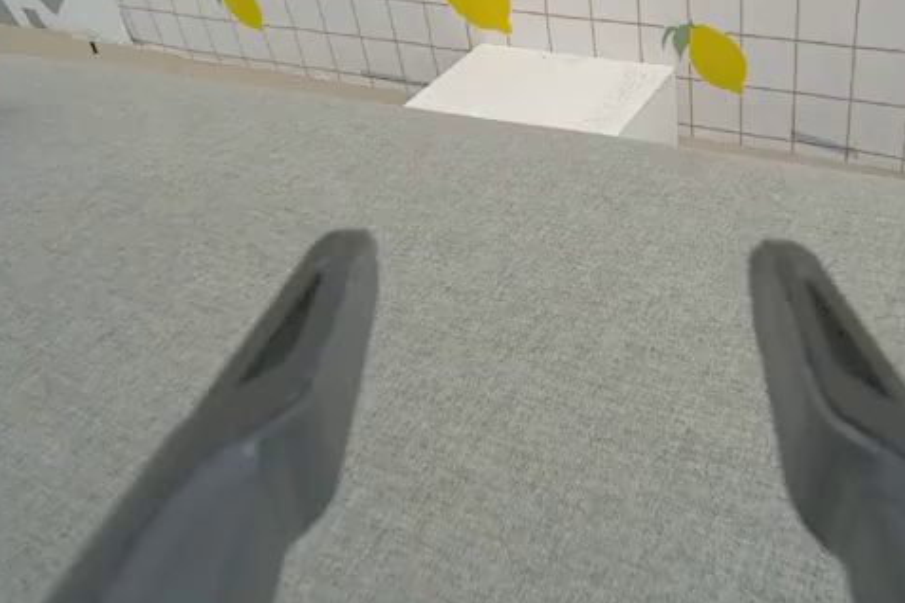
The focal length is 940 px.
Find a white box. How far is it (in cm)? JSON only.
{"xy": [515, 82], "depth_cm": 90.2}
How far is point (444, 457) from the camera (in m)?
0.218
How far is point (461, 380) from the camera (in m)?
0.241
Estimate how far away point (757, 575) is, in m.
0.184
